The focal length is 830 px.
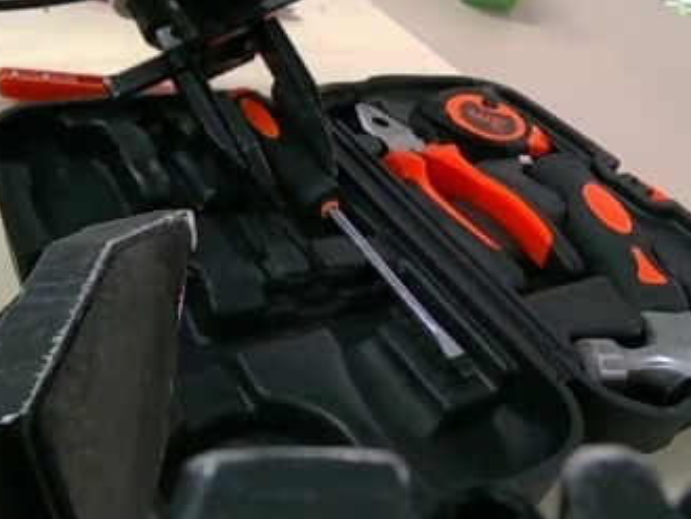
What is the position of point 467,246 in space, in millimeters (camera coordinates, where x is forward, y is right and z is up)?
(329, 49, 6)

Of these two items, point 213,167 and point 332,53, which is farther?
point 332,53

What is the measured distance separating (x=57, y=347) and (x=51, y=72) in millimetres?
372

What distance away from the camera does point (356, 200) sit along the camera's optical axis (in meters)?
0.351

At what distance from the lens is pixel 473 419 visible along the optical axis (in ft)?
0.896

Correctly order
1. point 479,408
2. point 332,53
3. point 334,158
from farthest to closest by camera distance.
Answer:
point 332,53 > point 334,158 > point 479,408

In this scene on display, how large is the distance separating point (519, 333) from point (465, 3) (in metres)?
0.467

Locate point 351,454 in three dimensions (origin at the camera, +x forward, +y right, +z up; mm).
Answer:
(52, 0, -12)

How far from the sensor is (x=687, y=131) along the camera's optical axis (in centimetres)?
55.7

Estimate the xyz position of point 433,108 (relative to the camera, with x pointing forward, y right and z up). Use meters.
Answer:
(0.431, 0.047, 0.080)

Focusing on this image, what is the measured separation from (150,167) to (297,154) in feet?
0.196

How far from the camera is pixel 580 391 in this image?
27.8cm

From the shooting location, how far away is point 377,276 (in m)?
0.317

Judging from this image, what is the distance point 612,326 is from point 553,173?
4.27 inches

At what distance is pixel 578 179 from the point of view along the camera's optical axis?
0.391 meters

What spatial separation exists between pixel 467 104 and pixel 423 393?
0.699 feet

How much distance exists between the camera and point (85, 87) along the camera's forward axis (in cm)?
40.5

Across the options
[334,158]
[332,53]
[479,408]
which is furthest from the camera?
[332,53]

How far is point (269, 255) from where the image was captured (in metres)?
0.310

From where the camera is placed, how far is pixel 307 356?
0.273m

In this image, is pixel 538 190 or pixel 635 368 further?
pixel 538 190

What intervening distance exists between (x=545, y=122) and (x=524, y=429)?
227 mm

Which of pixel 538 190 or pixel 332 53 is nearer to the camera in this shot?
pixel 538 190
